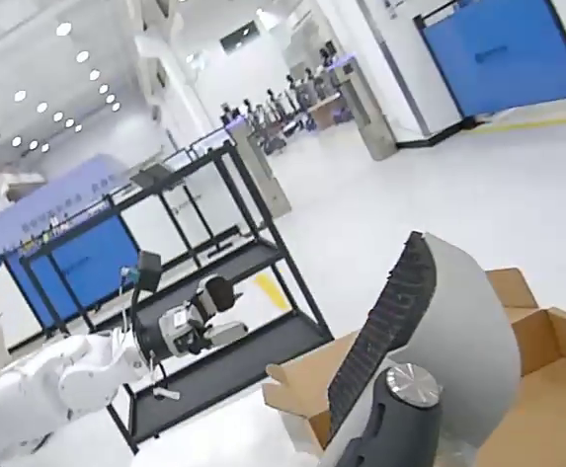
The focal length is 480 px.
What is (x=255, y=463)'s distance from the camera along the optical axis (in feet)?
2.259

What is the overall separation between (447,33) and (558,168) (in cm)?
132.3

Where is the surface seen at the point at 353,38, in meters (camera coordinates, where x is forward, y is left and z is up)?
(3.702, -0.524, 1.422)

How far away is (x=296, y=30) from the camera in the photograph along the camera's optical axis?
5.981 metres

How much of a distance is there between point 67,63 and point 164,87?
1402mm

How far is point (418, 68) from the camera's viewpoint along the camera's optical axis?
3.663m

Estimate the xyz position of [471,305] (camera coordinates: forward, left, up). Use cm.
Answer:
(9.7, -3.5, -1.4)

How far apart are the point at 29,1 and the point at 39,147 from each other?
2.004 m

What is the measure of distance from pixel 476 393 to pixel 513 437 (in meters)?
0.556

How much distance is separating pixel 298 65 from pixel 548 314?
5762 mm

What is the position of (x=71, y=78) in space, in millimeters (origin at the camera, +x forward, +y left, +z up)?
(6142, 2864, 2110)

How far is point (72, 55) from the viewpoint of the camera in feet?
19.830

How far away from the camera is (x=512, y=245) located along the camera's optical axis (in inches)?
100.09

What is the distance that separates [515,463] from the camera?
53.3 cm

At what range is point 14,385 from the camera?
600 millimetres

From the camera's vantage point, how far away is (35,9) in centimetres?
500.3

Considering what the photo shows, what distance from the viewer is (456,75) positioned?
4.001m
